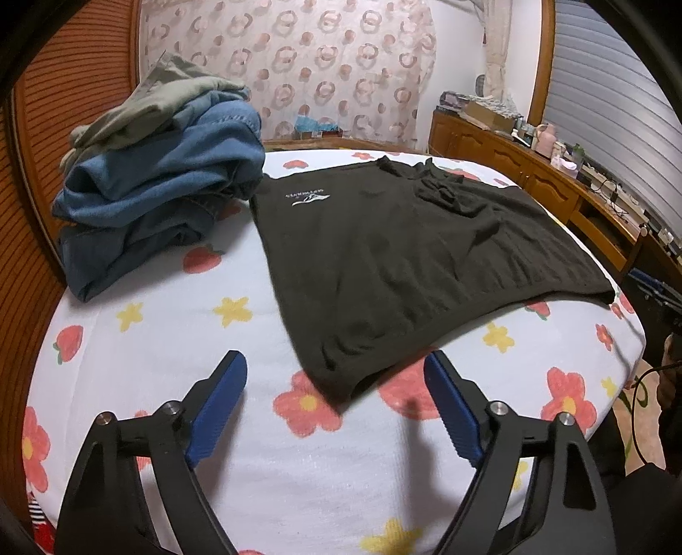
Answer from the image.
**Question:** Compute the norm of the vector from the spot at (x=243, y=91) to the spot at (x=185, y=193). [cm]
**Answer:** 20.9 centimetres

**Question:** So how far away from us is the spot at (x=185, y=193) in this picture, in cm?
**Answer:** 15.5 centimetres

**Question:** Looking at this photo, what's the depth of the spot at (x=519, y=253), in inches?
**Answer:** 8.5 inches

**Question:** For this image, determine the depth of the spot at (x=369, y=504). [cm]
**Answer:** 8.7 centimetres

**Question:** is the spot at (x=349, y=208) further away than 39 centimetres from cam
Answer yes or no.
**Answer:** no

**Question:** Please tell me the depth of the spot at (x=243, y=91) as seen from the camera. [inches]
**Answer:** 9.9 inches

